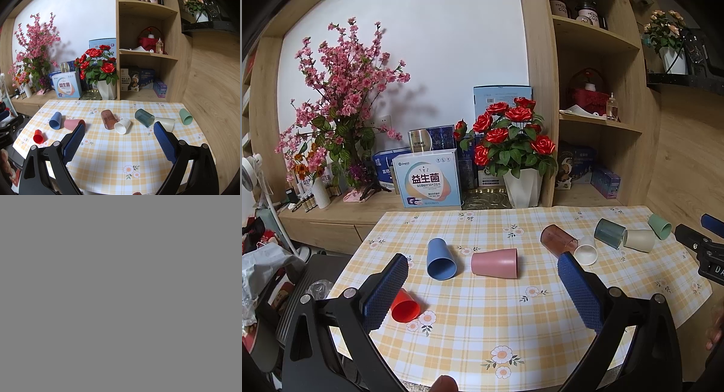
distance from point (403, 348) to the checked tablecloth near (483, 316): 18.2 cm
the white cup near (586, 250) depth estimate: 41.8 cm
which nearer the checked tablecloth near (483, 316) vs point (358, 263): The checked tablecloth near (483, 316)
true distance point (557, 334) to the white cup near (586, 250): 23.5 cm
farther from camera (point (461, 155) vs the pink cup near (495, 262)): Point (461, 155)
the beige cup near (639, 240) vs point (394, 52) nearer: The beige cup near (639, 240)
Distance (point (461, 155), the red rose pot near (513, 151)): 37.9 cm
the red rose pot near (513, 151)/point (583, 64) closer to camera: The red rose pot near (513, 151)
